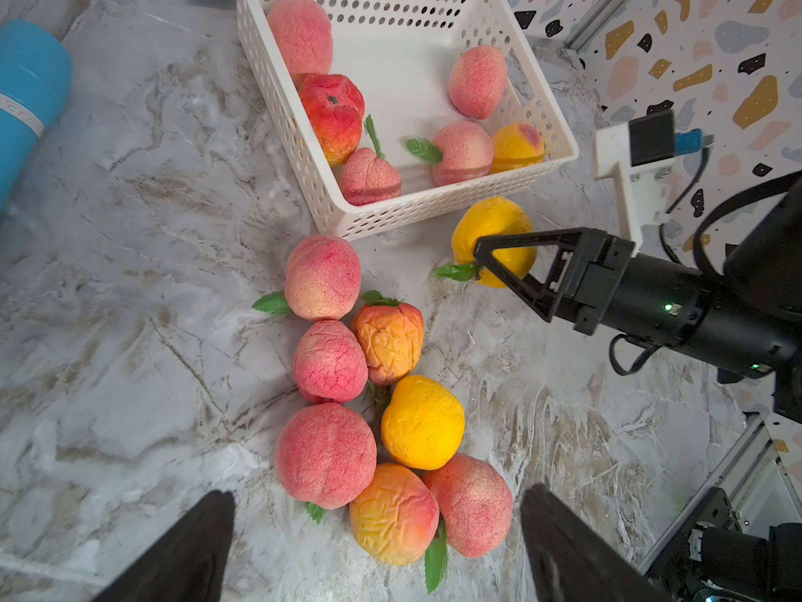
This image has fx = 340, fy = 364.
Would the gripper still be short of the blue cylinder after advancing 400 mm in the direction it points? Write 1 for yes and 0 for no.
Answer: 0
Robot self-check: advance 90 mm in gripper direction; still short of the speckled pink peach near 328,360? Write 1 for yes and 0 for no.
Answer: 1
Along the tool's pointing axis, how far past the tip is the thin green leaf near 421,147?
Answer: 366 mm.
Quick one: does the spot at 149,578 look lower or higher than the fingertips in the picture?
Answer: Lower.
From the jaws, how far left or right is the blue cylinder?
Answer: Left 242 mm.
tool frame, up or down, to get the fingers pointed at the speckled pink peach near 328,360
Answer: Down.
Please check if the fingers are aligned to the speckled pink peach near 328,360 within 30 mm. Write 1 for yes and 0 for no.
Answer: 0
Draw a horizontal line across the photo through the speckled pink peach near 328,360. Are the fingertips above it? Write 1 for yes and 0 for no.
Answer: 0.
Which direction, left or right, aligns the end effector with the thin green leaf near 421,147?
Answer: Right.
